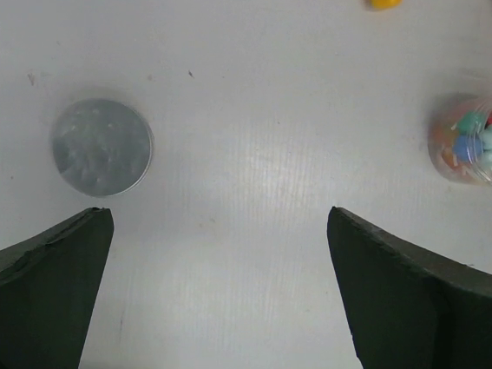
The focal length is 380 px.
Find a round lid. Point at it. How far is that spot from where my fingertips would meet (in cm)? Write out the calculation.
Where the fingertips would meet: at (217, 216), depth: about 14.9 cm
Round lid: at (101, 148), depth: about 32.2 cm
Forward = object depth - fingertip depth = 32.2 - 14.9 = 17.3 cm
Right of the fingertips: about -10.1 cm
Down from the fingertips: about -3.7 cm
Distance = sqrt(forward^2 + right^2 + down^2) = sqrt(17.3^2 + (-10.1)^2 + (-3.7)^2) = 20.4 cm
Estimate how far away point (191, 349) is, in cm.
34.6
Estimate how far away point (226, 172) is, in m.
0.34
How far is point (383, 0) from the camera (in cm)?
32.6
